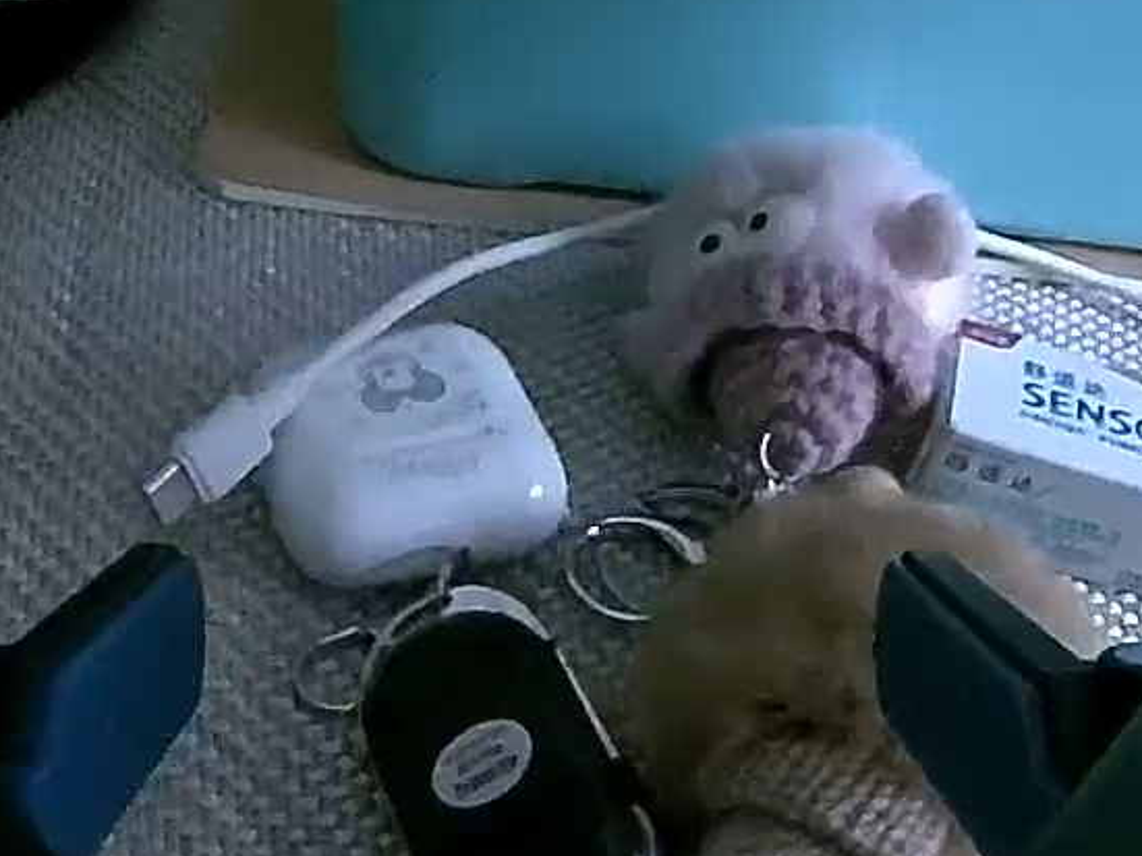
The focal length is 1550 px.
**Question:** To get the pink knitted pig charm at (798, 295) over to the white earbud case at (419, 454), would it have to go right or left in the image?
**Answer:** left

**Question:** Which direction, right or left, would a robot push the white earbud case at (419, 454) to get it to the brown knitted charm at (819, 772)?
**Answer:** right

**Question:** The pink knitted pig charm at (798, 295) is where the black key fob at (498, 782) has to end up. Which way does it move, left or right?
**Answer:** right

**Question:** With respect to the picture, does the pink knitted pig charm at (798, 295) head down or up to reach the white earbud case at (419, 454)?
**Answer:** down

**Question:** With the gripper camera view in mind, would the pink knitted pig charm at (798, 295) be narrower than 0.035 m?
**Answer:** no

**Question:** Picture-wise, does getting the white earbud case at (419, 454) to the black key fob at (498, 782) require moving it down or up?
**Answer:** down

